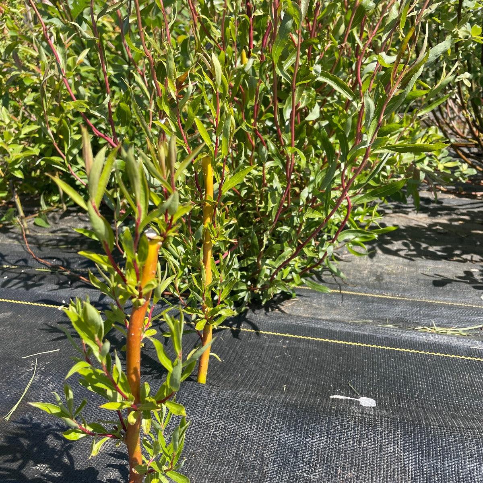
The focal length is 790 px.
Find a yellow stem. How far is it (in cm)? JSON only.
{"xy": [205, 262], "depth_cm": 87.9}
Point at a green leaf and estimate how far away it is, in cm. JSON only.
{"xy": [413, 147], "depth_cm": 79.8}
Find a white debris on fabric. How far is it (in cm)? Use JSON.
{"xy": [360, 400], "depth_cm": 91.9}
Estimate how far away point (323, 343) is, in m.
1.058
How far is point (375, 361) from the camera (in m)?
1.013
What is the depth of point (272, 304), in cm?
118.2
